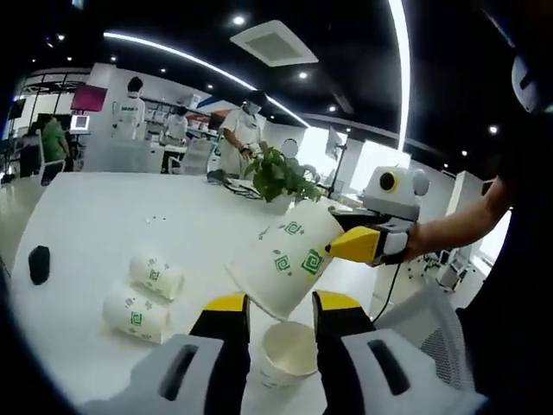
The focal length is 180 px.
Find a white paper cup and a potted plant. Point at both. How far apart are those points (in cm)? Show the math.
White paper cup: pixel (150, 270), depth ~ 22.5 cm
Potted plant: pixel (282, 181), depth ~ 83.9 cm
Difference across the image ~ 31.1 cm
Depth difference = 83.9 - 22.5 = 61.4 cm
Straight-line distance = sqrt(difference across the image**2 + depth difference**2) = sqrt(31.1**2 + 61.4**2) = 68.8 cm
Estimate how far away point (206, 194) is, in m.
0.869
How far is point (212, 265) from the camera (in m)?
0.384
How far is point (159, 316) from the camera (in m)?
0.164
